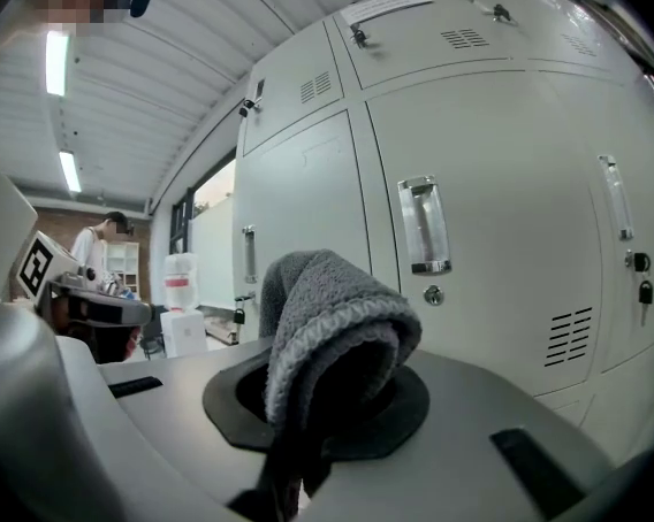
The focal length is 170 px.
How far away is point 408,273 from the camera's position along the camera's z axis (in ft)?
0.594

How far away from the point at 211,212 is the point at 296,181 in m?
2.252

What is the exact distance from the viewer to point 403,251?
0.601 feet

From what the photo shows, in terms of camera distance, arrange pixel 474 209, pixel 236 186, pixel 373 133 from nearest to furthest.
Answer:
pixel 474 209 → pixel 373 133 → pixel 236 186

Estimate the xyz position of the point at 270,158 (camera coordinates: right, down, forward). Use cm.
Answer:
(-10.8, -19.7, 29.0)

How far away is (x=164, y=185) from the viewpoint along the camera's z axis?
7.027 feet

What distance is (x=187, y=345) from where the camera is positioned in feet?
3.481

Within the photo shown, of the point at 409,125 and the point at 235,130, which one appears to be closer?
the point at 409,125

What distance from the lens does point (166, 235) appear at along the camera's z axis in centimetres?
266.0

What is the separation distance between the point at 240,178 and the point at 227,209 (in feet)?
5.498

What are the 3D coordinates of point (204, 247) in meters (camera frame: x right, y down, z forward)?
(-1.605, -0.153, 1.980)

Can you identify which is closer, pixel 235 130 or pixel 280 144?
pixel 280 144

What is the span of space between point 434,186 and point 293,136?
24.9 cm

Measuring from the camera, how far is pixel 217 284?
177.6 centimetres

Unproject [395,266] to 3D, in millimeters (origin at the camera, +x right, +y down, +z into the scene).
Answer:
(76, 6, 187)

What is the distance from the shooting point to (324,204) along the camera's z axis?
232 millimetres

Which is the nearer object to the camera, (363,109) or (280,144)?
(363,109)

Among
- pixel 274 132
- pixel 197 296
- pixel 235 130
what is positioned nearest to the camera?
pixel 274 132

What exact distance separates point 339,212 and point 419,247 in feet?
0.352

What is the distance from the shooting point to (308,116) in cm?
24.7

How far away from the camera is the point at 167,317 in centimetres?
101.2

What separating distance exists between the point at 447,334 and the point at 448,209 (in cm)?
13.0

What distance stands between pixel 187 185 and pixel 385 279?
3401 mm
